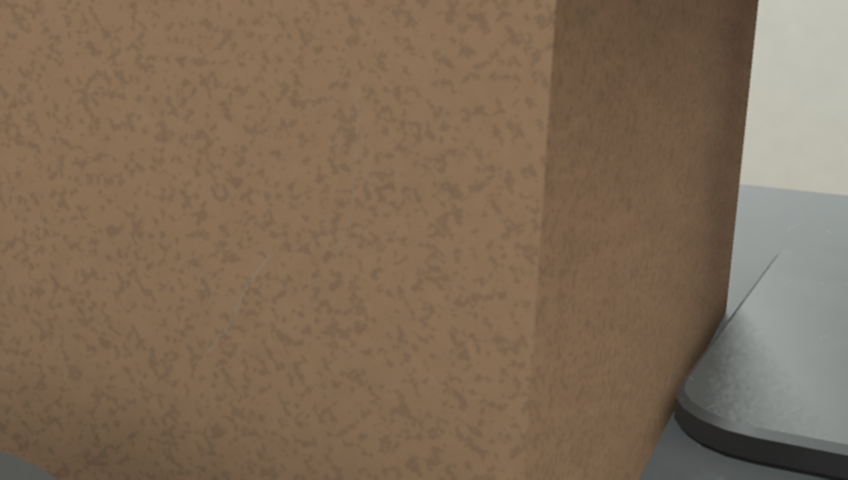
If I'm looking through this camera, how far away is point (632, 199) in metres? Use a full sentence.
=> The estimated depth of point (632, 199) from the camera is 0.248 metres.
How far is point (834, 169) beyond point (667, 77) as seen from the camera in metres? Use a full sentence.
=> The offset in depth of point (834, 169) relative to point (667, 77) is 3.247 metres.
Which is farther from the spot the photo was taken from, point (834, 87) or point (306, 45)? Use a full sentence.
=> Between point (834, 87) and point (306, 45), the greater distance from the camera belongs to point (834, 87).
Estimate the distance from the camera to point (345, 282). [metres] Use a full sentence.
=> Seen from the camera, point (345, 282) lies at a depth of 0.198 metres.
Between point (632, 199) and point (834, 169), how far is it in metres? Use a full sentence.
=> As the crow flies, point (834, 169) to point (632, 199) is 3.461 metres.
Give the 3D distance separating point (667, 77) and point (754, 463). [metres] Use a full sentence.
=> Taking depth into account, point (667, 77) and point (754, 463) are 0.106 metres apart.
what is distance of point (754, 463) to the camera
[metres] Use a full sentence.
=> Point (754, 463) sits 0.311 metres from the camera.
